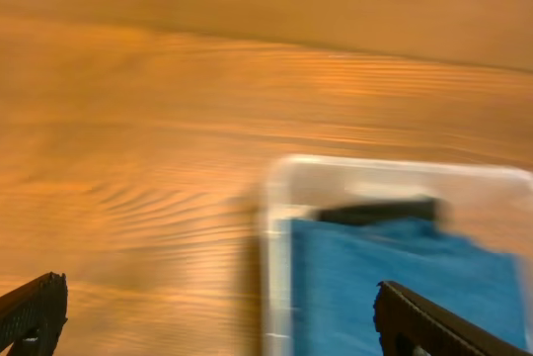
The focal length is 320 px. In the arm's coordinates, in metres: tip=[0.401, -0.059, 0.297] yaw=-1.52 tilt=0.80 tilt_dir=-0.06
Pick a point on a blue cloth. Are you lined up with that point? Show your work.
Blue cloth: pixel (462, 276)
Going straight down, the gripper lands at: (190, 290)
Error right in the image ≈ 0.249 m
Error up in the image ≈ 0.013 m
Image right, in the arm's axes = (cos(yaw), sin(yaw)) = (cos(-1.52), sin(-1.52)) = (0.051, -0.999)
Image up, in the arm's axes = (-sin(yaw), cos(yaw)) = (0.999, 0.051)
Move = error right × image right + error up × image up = 0.249 × (0.051, -0.999) + 0.013 × (0.999, 0.051) = (0.026, -0.248) m
New position = tip + move = (0.401, -0.059) + (0.026, -0.248) = (0.427, -0.307) m
Distance to move = √(0.026² + (-0.248)²) = 0.249 m
Lined up (within 0.02 m)? 0.249 ≥ 0.02, so no
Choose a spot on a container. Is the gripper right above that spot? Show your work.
Container: pixel (487, 193)
Going straight down, the gripper lands at: (190, 290)
Error right in the image ≈ 0.315 m
Error up in the image ≈ 0.101 m
Image right, in the arm's axes = (cos(yaw), sin(yaw)) = (cos(-1.52), sin(-1.52)) = (0.051, -0.999)
Image up, in the arm's axes = (-sin(yaw), cos(yaw)) = (0.999, 0.051)
Move = error right × image right + error up × image up = 0.315 × (0.051, -0.999) + 0.101 × (0.999, 0.051) = (0.117, -0.310) m
New position = tip + move = (0.401, -0.059) + (0.117, -0.310) = (0.518, -0.369) m
Distance to move = √(0.117² + (-0.310)²) = 0.331 m
Lined up (within 0.02 m)? 0.331 ≥ 0.02, so no
